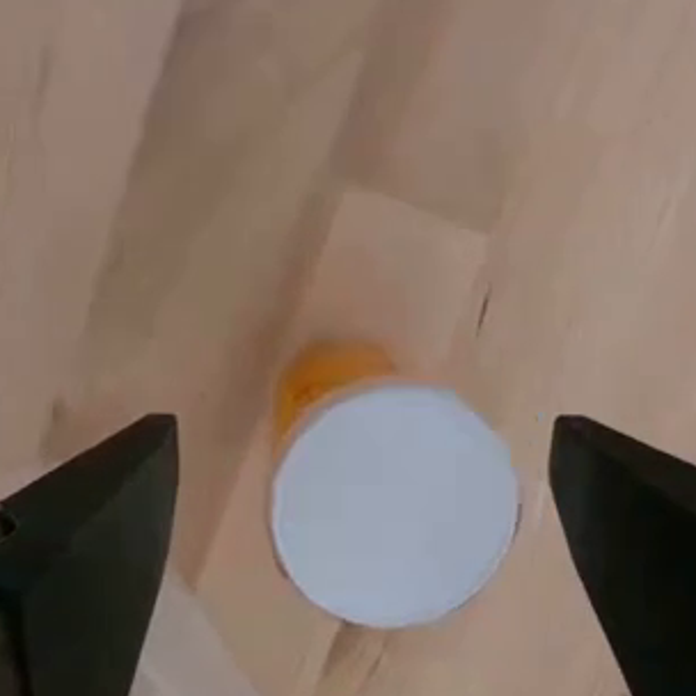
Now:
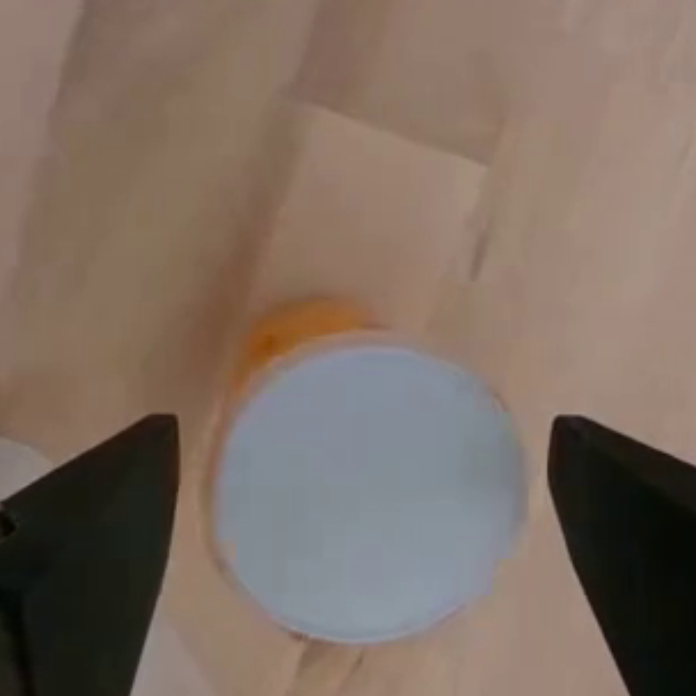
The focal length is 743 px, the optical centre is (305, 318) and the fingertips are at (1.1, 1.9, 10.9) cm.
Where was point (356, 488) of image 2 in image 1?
[385, 500]
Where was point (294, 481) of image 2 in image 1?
[336, 494]
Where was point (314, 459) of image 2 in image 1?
[352, 476]
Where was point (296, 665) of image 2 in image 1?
[329, 651]
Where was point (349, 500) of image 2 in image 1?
[380, 508]
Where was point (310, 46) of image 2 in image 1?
[341, 136]
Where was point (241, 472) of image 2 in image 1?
[292, 492]
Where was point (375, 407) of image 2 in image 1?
[400, 437]
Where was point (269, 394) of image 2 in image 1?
[307, 422]
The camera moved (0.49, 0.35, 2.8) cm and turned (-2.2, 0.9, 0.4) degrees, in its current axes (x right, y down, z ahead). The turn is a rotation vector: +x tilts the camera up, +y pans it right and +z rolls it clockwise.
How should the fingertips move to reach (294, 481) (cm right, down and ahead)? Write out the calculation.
Same point in image 1: (336, 494)
Lens distortion: small
Without the rotation = (336, 494) rotated by (2.2, -0.9, -0.4) degrees = (325, 464)
Shift in x = 325 - 294 = 31 px
Pixels from centre = 325 - 305 = 20 px
Depth = (focal length * move right - pixels from centre * move ahead) / shift = (743 * 0.49 - 20 * 2.8) / 31 = (364.07 - 56) / 31 = 308.07 / 31 = 9.9 cm
Right of the camera = (x - centre x) * depth / focal length = (294 - 305) * 9.9 / 743 = -0.1 cm
Down from the camera = (y - centre y) * depth / focal length = (481 - 318) * 9.9 / 743 = 2.2 cm
From the fingertips = (right, down, depth) - fingertips = (-0.1, 2.2, 9.9) - (1.1, 1.9, 10.9) = (-1.2, 0.3, -1.0) cm
Would the fingertips close on that exact spot? yes
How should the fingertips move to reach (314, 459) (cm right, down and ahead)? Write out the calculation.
Same point in image 1: (352, 476)
Lens distortion: small
Without the rotation = (352, 476) rotated by (2.2, -0.9, -0.4) degrees = (341, 446)
Shift in x = 341 - 314 = 27 px
Pixels from centre = 341 - 305 = 36 px
Depth = (focal length * move right - pixels from centre * move ahead) / shift = (743 * 0.49 - 36 * 2.8) / 27 = (364.07 - 100.8) / 27 = 263.27 / 27 = 9.8 cm
Right of the camera = (x - centre x) * depth / focal length = (314 - 305) * 9.8 / 743 = 0.1 cm
Down from the camera = (y - centre y) * depth / focal length = (459 - 318) * 9.8 / 743 = 1.9 cm
From the fingertips = (right, down, depth) - fingertips = (0.1, 1.9, 9.8) - (1.1, 1.9, 10.9) = (-1.0, 0.0, -1.1) cm
Would the fingertips close on that exact spot? yes
